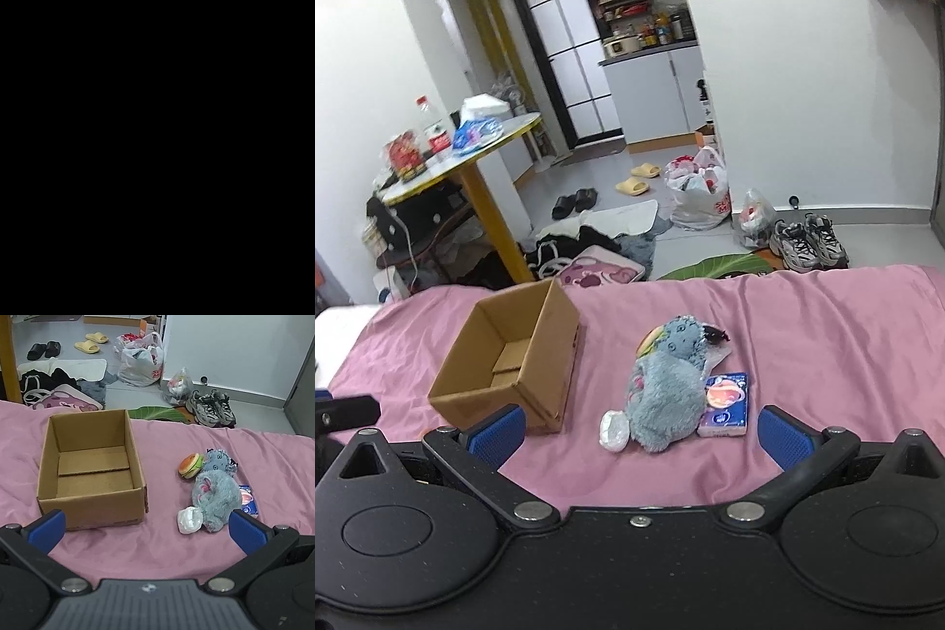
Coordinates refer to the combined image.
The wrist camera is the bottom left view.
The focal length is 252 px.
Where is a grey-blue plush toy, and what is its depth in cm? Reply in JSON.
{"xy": [216, 492], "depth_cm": 39.8}
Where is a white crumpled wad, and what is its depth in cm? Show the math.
Position in the image: (189, 519)
Edges: (187, 507), (193, 533)
Size in pixels = sqrt((193 - 187)**2 + (533 - 507)**2) = 27 px
Actual size ~ 4.3 cm
Depth = focal length * actual size / size in pixels = 252 * 4.3 / 27 = 40.1 cm
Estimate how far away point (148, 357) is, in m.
1.385
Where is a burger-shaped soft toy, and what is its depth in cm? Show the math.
Position in the image: (190, 465)
Edges: (181, 477), (201, 454)
Size in pixels = sqrt((201 - 181)**2 + (477 - 454)**2) = 30 px
Actual size ~ 6.2 cm
Depth = focal length * actual size / size in pixels = 252 * 6.2 / 30 = 52.1 cm
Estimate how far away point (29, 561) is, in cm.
6.8
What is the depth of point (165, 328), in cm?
141.0
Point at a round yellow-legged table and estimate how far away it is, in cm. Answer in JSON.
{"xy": [5, 338], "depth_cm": 84.4}
